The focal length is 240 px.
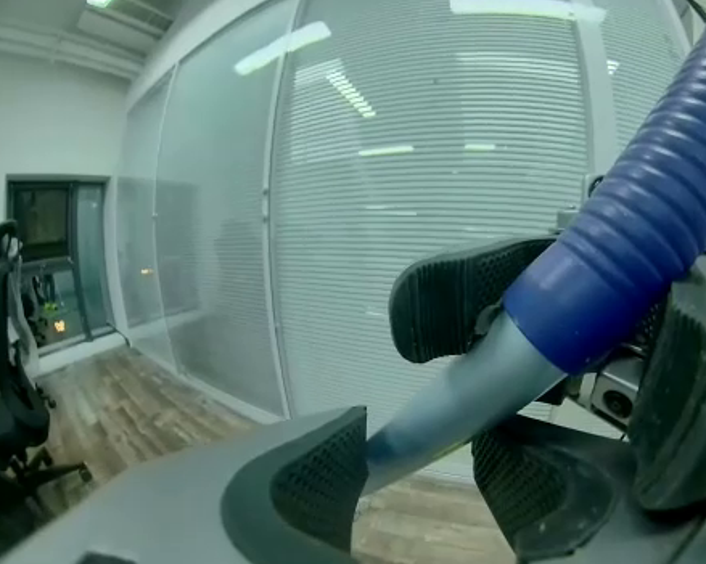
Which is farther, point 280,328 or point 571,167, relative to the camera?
point 280,328

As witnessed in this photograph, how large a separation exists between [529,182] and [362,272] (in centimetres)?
63.4

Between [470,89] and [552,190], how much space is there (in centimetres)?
43.1

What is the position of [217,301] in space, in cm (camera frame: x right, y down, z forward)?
(-75.3, 10.1, 133.0)

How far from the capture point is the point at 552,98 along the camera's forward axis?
0.488 meters

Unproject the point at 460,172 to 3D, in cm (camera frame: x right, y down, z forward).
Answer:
(32.2, -35.0, 66.9)

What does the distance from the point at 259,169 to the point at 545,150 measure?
111.2cm

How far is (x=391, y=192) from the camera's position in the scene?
78.6 centimetres

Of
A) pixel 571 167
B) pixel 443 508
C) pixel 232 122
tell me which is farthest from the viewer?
pixel 232 122

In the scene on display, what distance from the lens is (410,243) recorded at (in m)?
0.779

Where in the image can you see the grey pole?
(451, 402)

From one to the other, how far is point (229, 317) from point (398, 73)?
1.361m

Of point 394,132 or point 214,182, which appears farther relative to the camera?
point 214,182

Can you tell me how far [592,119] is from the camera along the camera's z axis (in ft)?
1.422

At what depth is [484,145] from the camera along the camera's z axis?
62.0cm

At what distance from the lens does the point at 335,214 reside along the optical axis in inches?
35.39

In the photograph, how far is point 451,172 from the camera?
68.4 cm

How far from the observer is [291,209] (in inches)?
39.03
